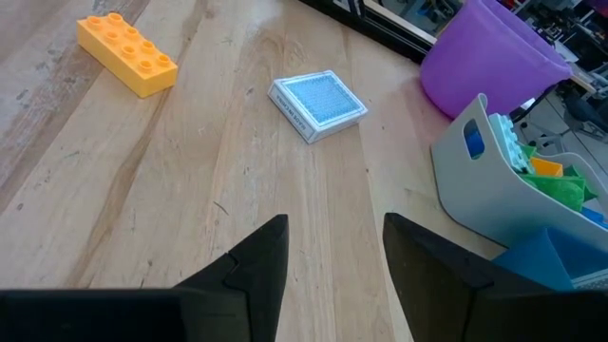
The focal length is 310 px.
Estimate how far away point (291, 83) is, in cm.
29.2
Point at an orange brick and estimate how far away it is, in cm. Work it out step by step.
Location: (127, 53)
Edge pixels: (110, 71), (141, 35)
Size in pixels = sqrt((141 - 110)^2 + (71 - 35)^2) = 48 px
Actual size: about 3.6 cm
Depth = focal length * actual size / size in pixels = 310 * 3.6 / 48 = 23.2 cm
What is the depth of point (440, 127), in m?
0.439
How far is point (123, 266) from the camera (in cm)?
15.9
